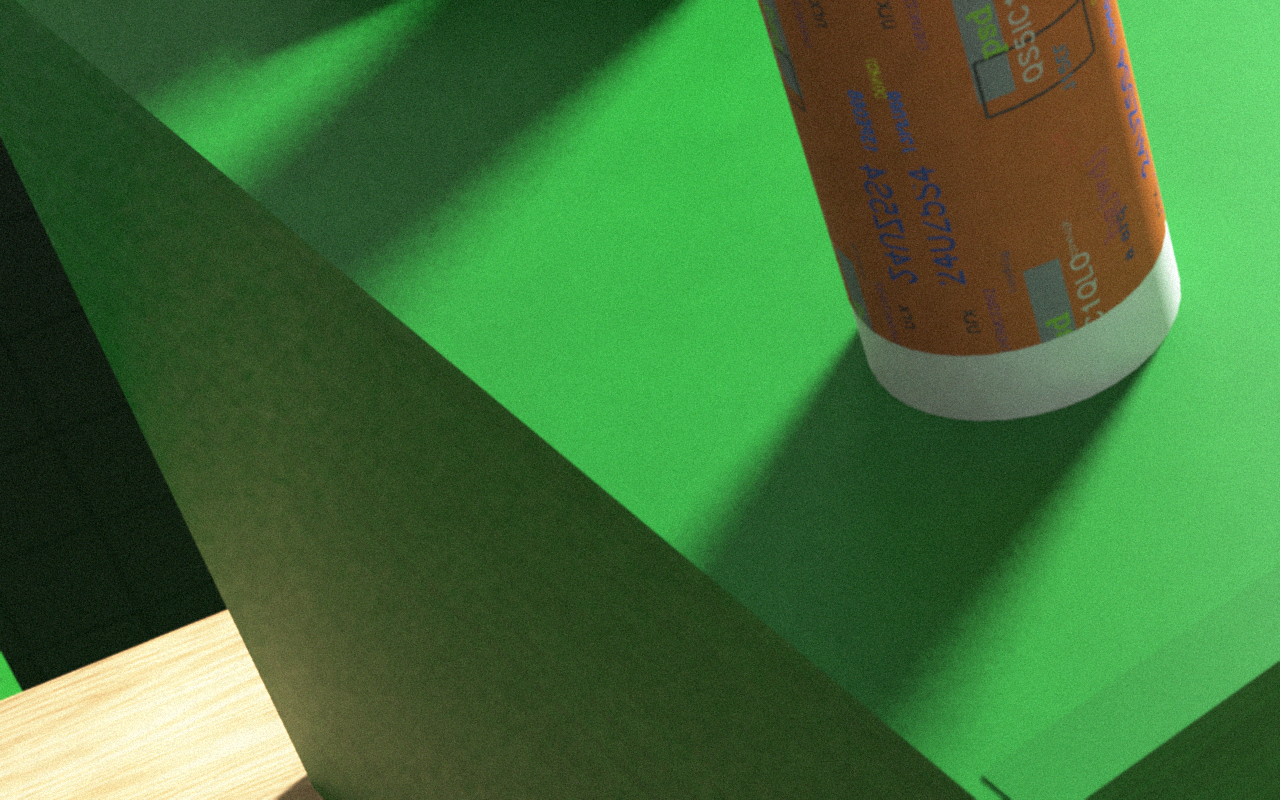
Of the spot at x=277, y=727 and the spot at x=642, y=213, which sits deeper in the scene?
I'd go with the spot at x=277, y=727.
How much distance lies between the spot at x=989, y=145 and the spot at x=277, y=727, point to point in millimeters?
It comes to 608mm.
From the camera's point of view, is the spot at x=989, y=145 or the spot at x=370, y=677 farther away?
The spot at x=370, y=677 is the more distant one.
In this image, which is closer: the spot at x=122, y=758 or the spot at x=331, y=243?
It looks like the spot at x=331, y=243 is nearer.
I want to know how far the spot at x=642, y=213 is from the spot at x=1114, y=322. Measure in millimeters.
Roughly 122mm.
Say whether the spot at x=1114, y=322 is located less than 1000mm from the camera that shot this. (Y/N)
Y
